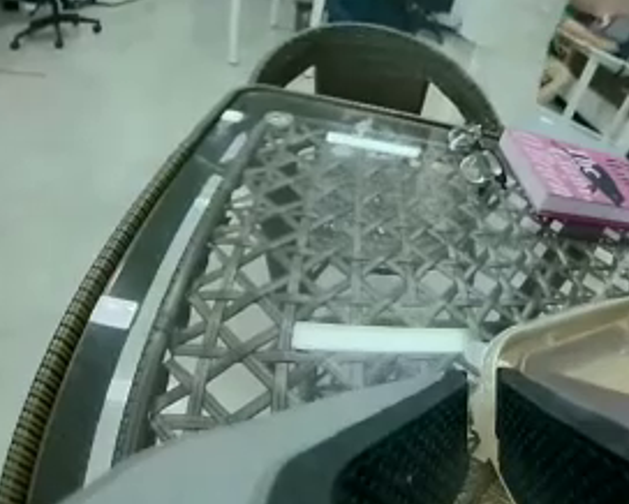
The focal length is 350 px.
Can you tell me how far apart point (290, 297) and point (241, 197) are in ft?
0.35

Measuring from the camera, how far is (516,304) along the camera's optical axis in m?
0.24

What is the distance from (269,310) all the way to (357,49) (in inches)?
27.76

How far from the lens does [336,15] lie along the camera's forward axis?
7.082 ft

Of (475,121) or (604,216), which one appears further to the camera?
(475,121)

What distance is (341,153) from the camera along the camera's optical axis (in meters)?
0.37

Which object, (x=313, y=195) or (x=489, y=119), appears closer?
(x=313, y=195)

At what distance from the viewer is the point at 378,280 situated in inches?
10.21

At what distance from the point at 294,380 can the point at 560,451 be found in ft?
0.52

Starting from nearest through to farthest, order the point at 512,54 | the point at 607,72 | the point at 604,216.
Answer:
the point at 604,216, the point at 512,54, the point at 607,72

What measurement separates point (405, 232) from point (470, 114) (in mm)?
590

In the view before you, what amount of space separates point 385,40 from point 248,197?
2.101 ft

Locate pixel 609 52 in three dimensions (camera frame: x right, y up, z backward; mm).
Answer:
(1937, 1425, -1590)

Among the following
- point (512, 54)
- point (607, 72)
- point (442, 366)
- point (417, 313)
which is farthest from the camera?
point (607, 72)

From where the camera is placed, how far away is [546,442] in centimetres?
6.9

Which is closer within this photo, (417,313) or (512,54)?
(417,313)

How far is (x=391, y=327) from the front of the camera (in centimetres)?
23.4

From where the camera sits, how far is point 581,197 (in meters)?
0.28

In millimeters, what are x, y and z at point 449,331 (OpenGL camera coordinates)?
(88, -57, -230)

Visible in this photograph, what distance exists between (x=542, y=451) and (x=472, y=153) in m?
0.37

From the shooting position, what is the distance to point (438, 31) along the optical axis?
3.81 meters

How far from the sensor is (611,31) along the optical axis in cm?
165.0

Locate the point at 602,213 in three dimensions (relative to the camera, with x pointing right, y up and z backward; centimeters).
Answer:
(31.0, 3.5, -29.6)
